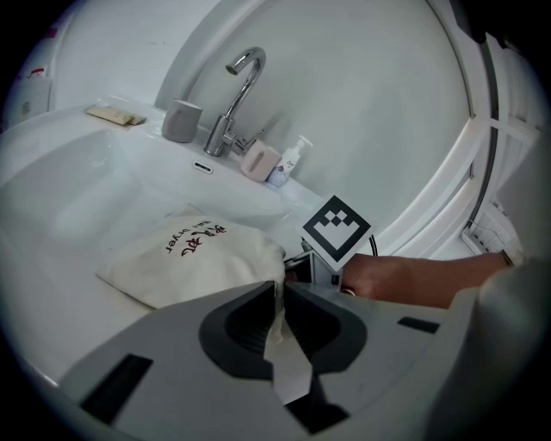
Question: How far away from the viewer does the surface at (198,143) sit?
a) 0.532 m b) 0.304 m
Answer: b)

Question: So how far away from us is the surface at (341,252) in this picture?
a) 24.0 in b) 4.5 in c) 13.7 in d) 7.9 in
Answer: b)

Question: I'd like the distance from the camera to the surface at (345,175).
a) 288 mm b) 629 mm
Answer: b)

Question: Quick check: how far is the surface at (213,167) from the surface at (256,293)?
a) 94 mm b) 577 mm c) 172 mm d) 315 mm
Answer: d)

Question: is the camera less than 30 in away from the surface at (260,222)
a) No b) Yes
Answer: b)

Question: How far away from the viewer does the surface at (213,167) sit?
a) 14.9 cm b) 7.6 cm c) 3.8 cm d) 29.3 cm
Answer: d)

